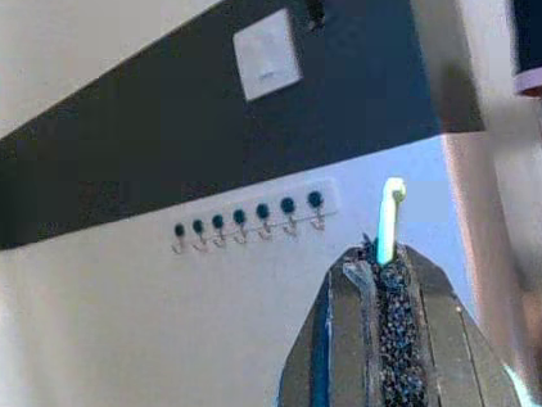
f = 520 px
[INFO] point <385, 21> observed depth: 47 cm
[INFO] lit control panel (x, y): not in the image
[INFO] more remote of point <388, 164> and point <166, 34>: point <166, 34>
